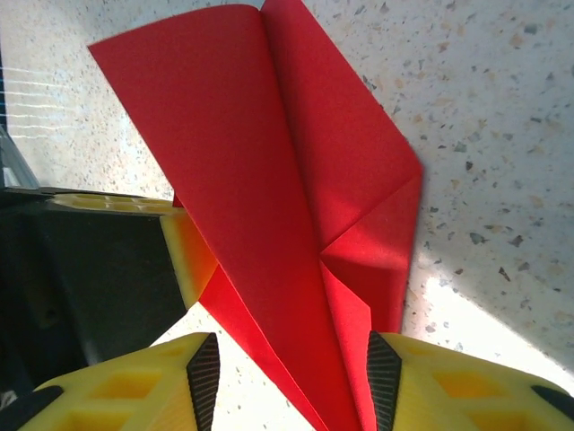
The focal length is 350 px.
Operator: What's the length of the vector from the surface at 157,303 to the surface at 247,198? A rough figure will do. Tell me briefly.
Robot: Close to 5 centimetres.
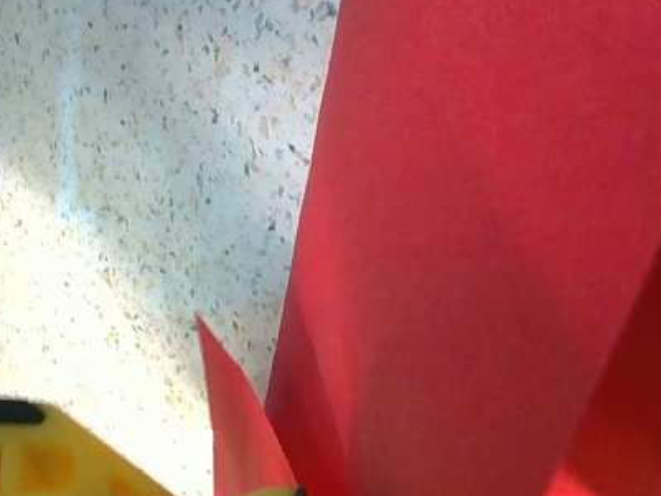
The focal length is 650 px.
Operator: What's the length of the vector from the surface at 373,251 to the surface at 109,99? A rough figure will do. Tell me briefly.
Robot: Close to 12 centimetres.
